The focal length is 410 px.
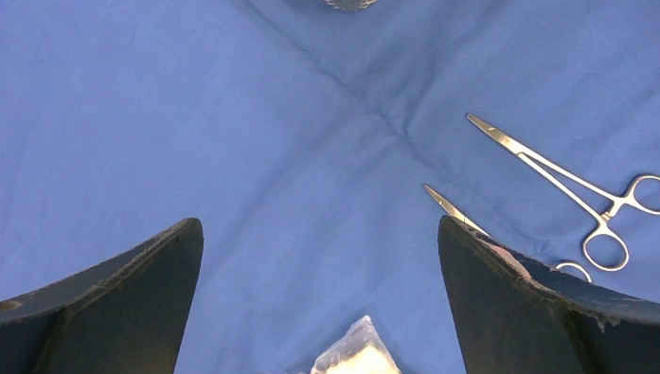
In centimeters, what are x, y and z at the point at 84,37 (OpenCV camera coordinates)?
(-21.7, -13.2, 35.1)

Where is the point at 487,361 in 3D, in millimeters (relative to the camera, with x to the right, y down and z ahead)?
(40, 44, 106)

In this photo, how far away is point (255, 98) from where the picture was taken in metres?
0.32

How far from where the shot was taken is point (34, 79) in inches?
14.43

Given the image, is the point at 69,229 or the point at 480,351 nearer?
the point at 480,351

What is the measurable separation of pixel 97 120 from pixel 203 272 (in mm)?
164

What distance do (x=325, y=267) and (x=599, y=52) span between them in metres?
0.24

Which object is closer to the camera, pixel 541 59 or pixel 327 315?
pixel 541 59

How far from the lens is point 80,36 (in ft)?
1.15

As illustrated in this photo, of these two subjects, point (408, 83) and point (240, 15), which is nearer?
point (408, 83)

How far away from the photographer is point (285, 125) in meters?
0.32

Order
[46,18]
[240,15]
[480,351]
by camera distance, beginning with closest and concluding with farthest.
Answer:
[480,351] < [240,15] < [46,18]

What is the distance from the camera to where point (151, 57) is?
0.34 m

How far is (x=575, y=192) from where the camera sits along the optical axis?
277mm

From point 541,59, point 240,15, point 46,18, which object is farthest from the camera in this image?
point 46,18

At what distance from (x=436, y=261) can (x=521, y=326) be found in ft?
0.72

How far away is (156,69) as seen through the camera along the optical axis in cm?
33.8

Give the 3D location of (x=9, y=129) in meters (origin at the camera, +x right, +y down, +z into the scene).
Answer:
(-0.304, -0.055, 0.378)

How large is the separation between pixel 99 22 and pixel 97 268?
0.33 metres

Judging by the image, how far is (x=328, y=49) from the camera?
305 millimetres

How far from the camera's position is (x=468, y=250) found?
118mm

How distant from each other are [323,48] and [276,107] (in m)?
0.06

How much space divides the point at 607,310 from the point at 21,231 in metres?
0.47
